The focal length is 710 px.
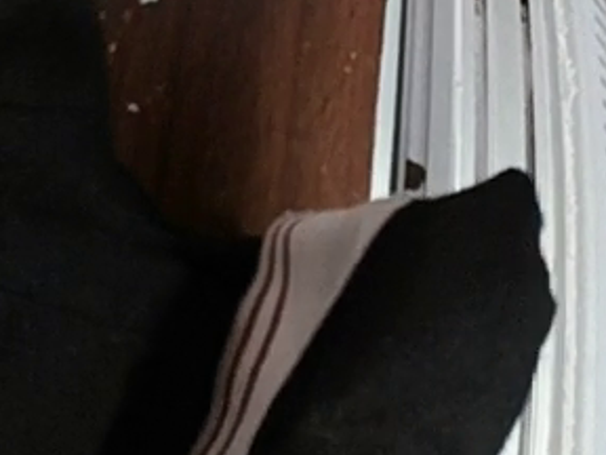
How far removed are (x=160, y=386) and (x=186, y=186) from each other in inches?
1.76

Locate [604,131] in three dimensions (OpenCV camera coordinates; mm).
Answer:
(124, -39, 272)

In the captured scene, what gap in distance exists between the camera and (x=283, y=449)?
0.07 metres

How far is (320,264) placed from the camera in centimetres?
9.6

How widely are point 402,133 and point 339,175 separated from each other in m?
0.03

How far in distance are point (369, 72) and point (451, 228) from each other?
94mm

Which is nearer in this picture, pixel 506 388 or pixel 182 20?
pixel 506 388

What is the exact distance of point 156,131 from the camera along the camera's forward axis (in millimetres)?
126

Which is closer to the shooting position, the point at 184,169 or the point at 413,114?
the point at 184,169

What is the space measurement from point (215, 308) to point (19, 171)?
0.04 meters

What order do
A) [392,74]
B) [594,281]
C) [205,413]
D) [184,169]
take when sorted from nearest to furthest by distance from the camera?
[205,413], [184,169], [392,74], [594,281]

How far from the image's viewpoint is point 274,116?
0.485 feet

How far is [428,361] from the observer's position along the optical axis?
0.262ft

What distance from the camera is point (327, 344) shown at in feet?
0.28

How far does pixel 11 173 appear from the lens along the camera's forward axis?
0.09 metres

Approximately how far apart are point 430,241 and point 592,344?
0.17 metres

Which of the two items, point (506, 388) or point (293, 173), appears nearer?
point (506, 388)

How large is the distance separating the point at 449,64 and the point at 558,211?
0.223 feet

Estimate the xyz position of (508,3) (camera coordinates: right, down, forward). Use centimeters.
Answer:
(7.3, -8.0, 23.6)

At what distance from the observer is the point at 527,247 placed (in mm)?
89

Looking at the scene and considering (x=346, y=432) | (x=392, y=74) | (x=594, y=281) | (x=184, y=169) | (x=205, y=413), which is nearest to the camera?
(x=346, y=432)

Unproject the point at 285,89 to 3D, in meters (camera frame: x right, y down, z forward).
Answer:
(-0.004, -0.030, 0.152)

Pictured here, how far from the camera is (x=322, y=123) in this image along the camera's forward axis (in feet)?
0.52
